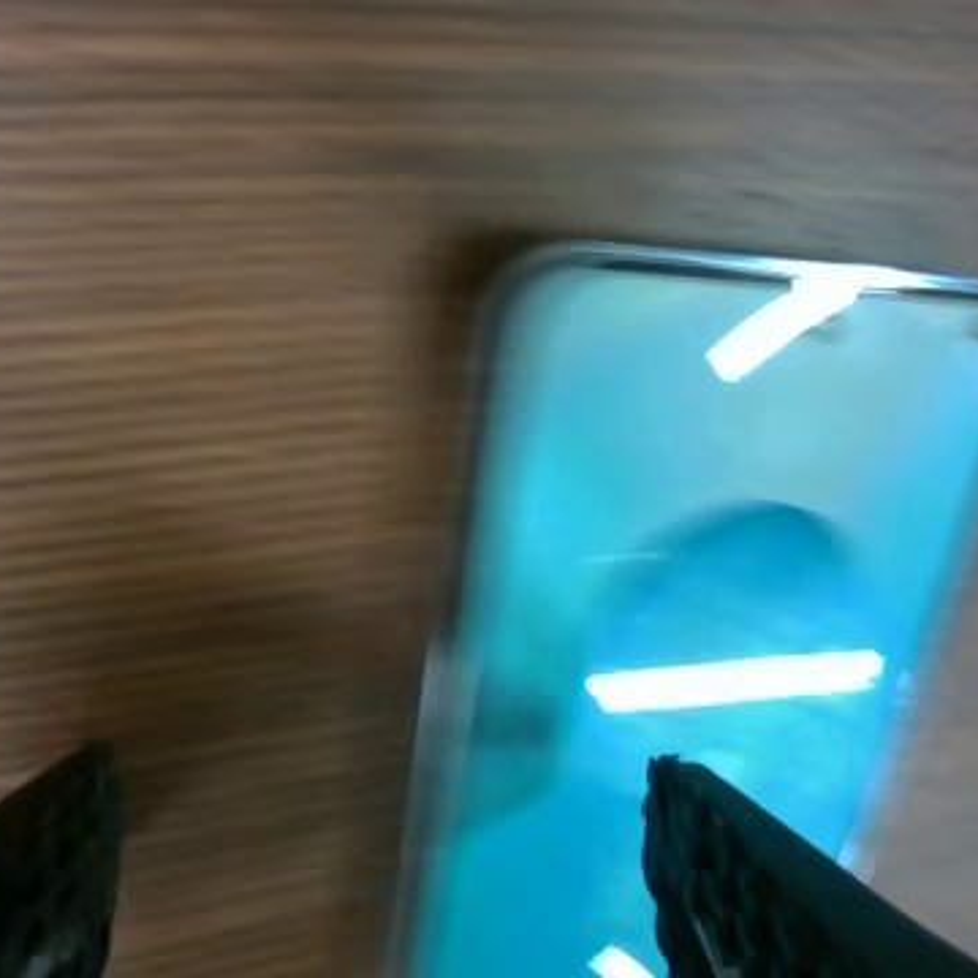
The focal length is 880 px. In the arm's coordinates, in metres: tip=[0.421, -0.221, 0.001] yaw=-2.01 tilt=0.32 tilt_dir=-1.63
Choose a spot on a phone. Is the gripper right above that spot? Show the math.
Phone: pixel (756, 411)
Where the gripper would land: (360, 738)
Error right in the image ≈ 0.044 m
Error up in the image ≈ 0.040 m
Image right, in the arm's axes = (cos(yaw), sin(yaw)) = (cos(-2.01), sin(-2.01)) = (-0.425, -0.905)
Image up, in the arm's axes = (-sin(yaw), cos(yaw)) = (0.905, -0.425)
Move = error right · image right + error up · image up = 0.044 · (-0.425, -0.905) + 0.040 · (0.905, -0.425) = (0.018, -0.057) m
Goal = tip + move = (0.421, -0.221) + (0.018, -0.057) = (0.439, -0.278) m
Length of the move = √(0.018² + (-0.057)²) = 0.060 m
Lined up (within 0.02 m)? 0.060 ≥ 0.02, so no
